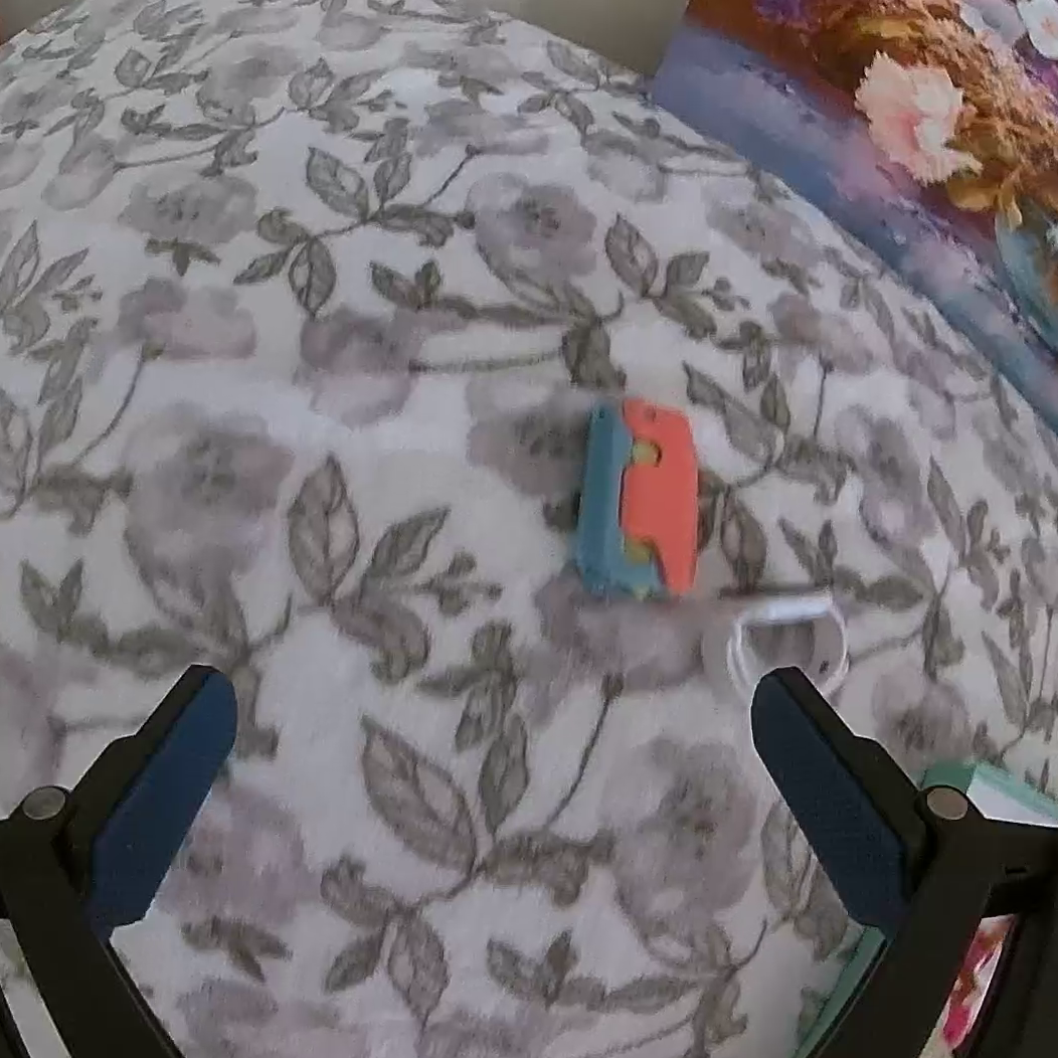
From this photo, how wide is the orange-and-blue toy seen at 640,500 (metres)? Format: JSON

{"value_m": 0.043}

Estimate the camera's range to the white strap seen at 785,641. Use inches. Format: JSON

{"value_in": 8.6}

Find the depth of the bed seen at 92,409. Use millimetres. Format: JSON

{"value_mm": 205}

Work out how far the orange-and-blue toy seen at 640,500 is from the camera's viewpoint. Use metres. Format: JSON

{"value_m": 0.209}

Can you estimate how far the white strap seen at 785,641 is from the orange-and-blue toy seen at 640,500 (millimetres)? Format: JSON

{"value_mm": 85}

